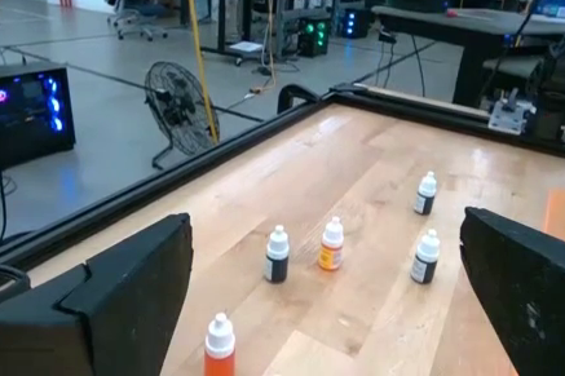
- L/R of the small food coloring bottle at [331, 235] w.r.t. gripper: right
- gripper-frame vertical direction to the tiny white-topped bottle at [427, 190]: down
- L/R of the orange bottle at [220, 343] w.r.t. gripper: left
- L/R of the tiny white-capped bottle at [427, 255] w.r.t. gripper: right
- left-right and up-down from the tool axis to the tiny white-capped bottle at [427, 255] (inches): 4.3 to the right, 6.0 down
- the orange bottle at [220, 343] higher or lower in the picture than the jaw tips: lower
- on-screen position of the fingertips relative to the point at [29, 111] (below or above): below
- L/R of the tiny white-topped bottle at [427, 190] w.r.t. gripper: right
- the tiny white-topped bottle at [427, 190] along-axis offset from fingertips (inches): 12.6
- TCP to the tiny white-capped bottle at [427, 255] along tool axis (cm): 20.6
